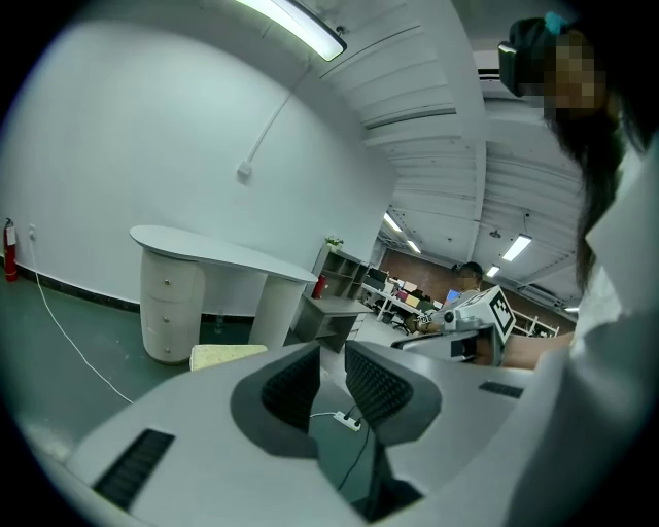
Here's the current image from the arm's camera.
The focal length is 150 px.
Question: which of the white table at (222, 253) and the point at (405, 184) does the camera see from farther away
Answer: the point at (405, 184)

